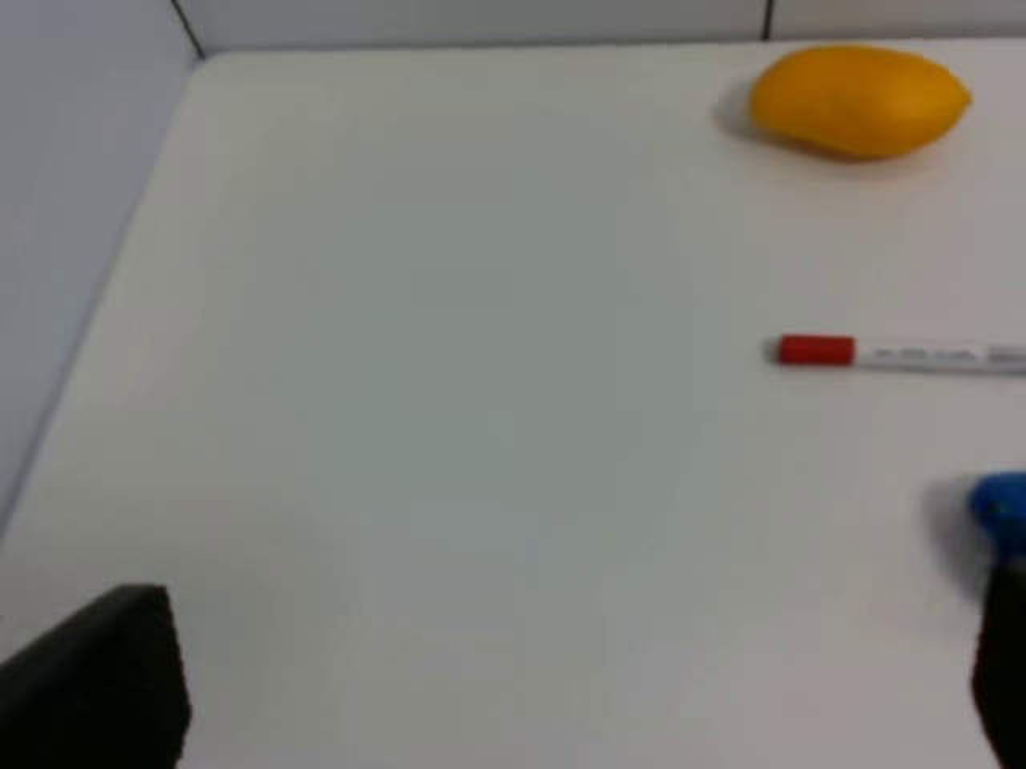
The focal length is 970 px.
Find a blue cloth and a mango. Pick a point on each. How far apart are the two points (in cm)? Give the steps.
Blue cloth: pixel (1002, 505), depth ≈ 44.8 cm
Mango: pixel (860, 98), depth ≈ 54.7 cm
Offset across the image ≈ 21.8 cm
Depth offset = 54.7 − 44.8 = 9.9 cm
Straight-line distance = √(offset across the image² + depth offset²) = √(21.8² + 9.9²) = 23.9 cm
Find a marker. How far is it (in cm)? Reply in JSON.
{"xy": [898, 351], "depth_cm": 51.1}
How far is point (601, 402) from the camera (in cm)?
51.1
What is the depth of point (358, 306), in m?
0.56
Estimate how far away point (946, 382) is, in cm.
50.4
